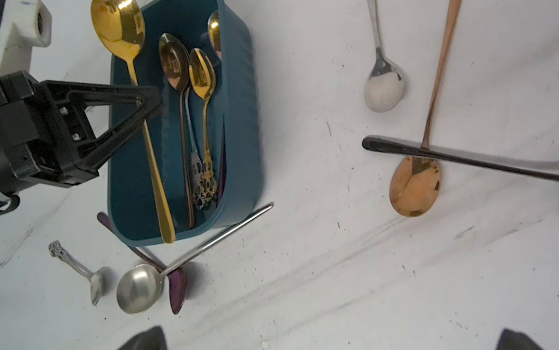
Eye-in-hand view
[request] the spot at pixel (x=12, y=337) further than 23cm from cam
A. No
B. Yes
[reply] B
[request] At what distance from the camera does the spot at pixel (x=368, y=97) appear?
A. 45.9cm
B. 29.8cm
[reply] B
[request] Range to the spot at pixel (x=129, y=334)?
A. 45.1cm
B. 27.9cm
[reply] A
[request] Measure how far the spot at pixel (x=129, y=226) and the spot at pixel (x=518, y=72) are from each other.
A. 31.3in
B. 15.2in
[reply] B
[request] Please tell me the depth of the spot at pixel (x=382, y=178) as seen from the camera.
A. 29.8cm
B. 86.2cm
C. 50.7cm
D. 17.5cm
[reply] A
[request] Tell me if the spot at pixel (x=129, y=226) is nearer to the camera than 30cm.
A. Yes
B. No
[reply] B
